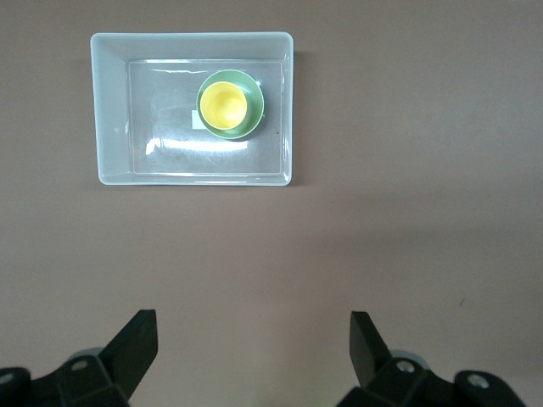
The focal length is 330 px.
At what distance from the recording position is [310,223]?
0.650 m

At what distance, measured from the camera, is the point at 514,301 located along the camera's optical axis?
66.6 cm

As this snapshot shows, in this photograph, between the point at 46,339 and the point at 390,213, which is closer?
the point at 390,213

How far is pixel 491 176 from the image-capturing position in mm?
634

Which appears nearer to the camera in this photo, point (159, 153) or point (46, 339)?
point (159, 153)

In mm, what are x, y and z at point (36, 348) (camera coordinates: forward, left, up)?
(690, 502, -299)

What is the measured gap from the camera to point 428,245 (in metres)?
0.653

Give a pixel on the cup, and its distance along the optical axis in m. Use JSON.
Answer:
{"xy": [225, 103], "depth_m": 0.556}

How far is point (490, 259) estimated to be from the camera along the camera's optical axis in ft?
2.150

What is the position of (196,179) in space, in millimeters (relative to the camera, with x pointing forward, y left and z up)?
(635, 150, 54)

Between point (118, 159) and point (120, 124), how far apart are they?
0.066m

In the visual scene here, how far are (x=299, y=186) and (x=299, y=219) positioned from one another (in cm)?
6.3

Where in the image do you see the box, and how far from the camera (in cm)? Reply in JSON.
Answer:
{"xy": [162, 94], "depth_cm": 62.1}

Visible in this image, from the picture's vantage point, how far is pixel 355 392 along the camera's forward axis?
0.282 feet

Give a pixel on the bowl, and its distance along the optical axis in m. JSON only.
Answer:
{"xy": [253, 119], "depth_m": 0.580}

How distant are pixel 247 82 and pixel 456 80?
0.390 meters

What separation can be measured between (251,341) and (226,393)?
13.1cm

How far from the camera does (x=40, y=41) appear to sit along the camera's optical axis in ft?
2.002

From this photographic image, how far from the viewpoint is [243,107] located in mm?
555

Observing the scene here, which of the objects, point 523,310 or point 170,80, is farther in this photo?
point 523,310
